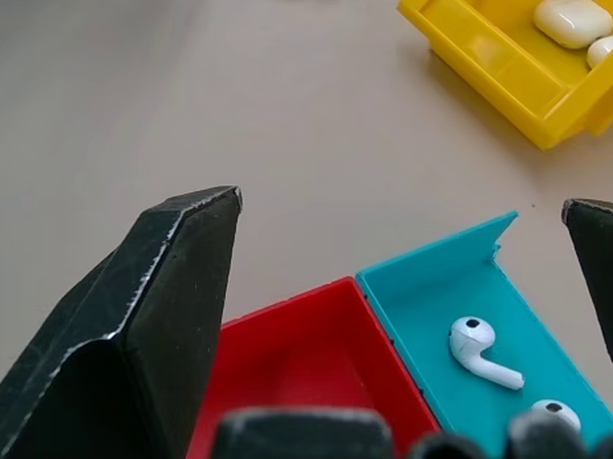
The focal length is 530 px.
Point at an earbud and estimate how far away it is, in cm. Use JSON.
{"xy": [473, 334], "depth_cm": 17.5}
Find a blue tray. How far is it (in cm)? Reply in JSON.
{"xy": [449, 280], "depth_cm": 20.0}
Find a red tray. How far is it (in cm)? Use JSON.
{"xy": [316, 348], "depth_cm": 17.0}
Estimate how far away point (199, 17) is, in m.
0.282
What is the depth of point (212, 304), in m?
0.084
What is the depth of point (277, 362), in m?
0.164
